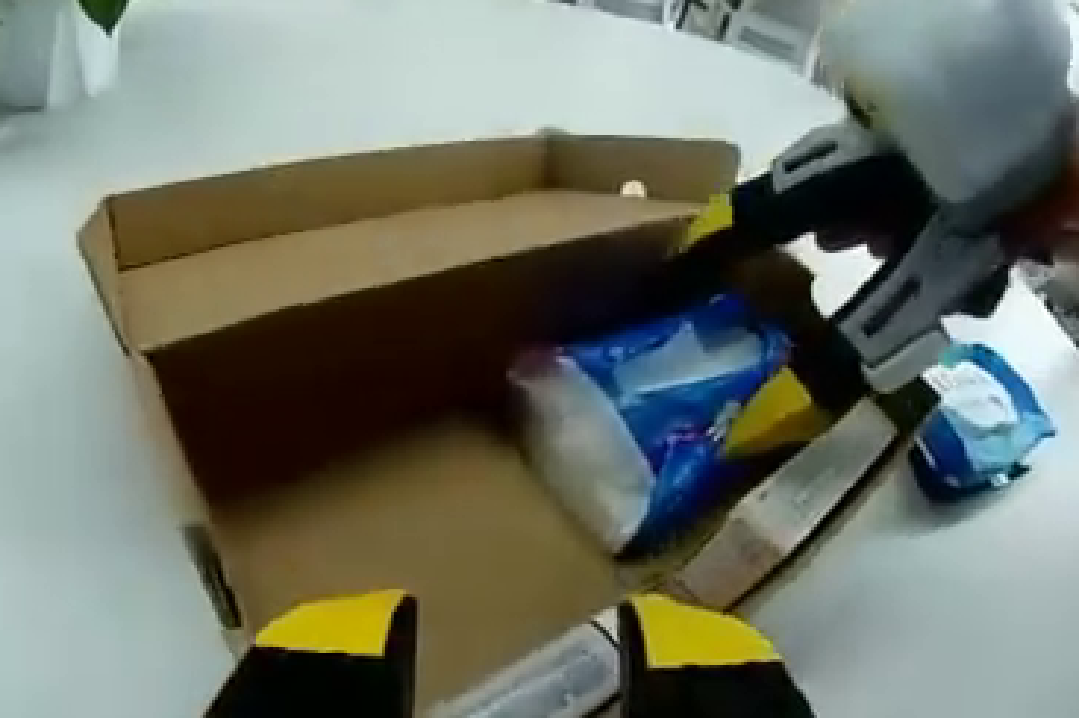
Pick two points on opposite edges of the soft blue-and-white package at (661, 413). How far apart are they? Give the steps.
Real span ~ 8.8 cm
Endpoints: (636, 328), (694, 520)
Span in the image = sqrt((694 - 636)**2 + (520 - 328)**2) = 201 px
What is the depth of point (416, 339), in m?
0.235
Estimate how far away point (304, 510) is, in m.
0.228
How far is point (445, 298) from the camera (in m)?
0.230
